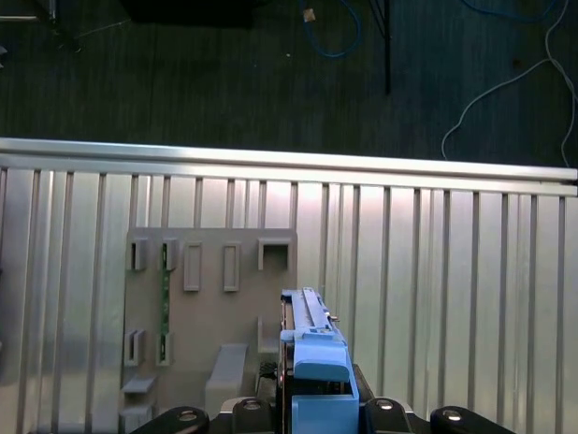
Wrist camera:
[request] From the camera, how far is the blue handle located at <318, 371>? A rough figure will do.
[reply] The camera is 11 centimetres from the blue handle located at <318, 371>.
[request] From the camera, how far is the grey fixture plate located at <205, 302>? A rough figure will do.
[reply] The camera is 44 centimetres from the grey fixture plate located at <205, 302>.
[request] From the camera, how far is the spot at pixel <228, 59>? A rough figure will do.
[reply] The camera is 131 centimetres from the spot at pixel <228, 59>.
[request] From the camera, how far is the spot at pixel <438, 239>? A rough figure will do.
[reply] The camera is 48 centimetres from the spot at pixel <438, 239>.
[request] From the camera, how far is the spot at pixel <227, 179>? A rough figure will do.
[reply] The camera is 46 centimetres from the spot at pixel <227, 179>.
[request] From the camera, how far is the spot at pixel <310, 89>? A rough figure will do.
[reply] The camera is 132 centimetres from the spot at pixel <310, 89>.
